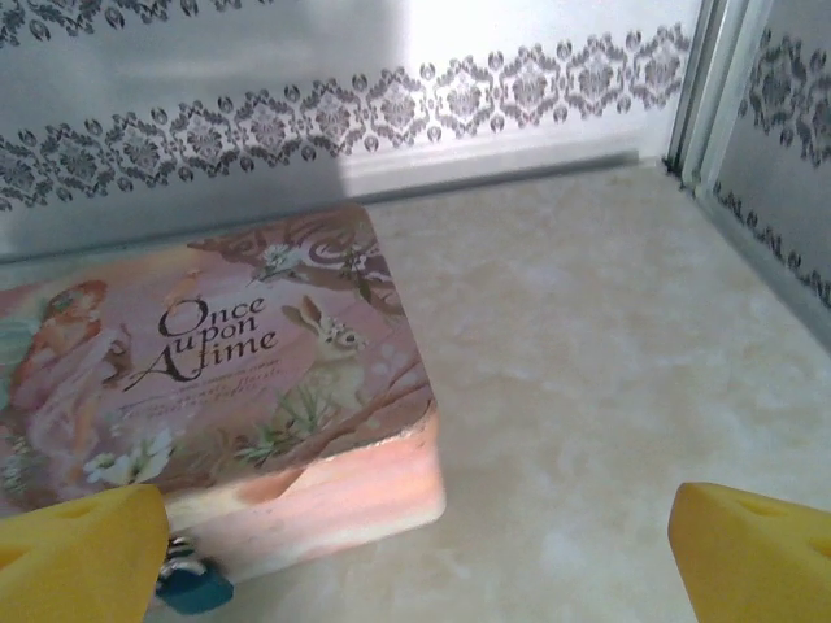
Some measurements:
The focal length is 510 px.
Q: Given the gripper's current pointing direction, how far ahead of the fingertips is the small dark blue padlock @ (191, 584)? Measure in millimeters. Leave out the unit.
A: 75
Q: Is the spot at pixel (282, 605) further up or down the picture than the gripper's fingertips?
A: down
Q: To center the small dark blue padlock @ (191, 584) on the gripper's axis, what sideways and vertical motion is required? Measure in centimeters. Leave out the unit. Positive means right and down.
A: [-9.5, 12.2]
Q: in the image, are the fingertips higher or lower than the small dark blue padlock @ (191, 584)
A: higher
